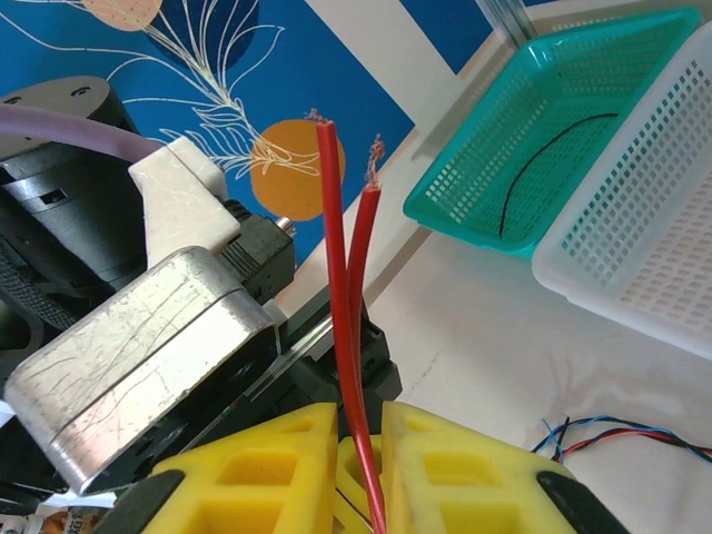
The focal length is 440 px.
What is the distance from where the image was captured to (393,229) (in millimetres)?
807

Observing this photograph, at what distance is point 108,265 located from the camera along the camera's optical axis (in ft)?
0.49

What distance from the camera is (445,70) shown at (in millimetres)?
733

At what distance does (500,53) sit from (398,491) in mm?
843

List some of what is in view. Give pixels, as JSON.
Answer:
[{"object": "red cable", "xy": [342, 279]}]

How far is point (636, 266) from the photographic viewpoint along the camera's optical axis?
1.541 ft

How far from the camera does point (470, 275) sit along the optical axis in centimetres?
64.7

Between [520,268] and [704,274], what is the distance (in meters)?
0.20

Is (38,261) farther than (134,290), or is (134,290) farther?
(38,261)

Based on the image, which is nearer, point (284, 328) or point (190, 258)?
point (190, 258)

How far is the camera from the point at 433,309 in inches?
26.07

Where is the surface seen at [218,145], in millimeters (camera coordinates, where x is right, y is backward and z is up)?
(-198, -638, 178)

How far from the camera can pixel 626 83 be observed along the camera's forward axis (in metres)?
0.60

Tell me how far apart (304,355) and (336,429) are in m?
0.06

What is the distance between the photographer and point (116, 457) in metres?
0.07

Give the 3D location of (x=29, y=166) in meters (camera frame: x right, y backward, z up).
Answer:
(-0.090, -0.120, 0.028)

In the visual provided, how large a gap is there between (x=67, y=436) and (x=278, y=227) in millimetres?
51

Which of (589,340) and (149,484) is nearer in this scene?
(149,484)
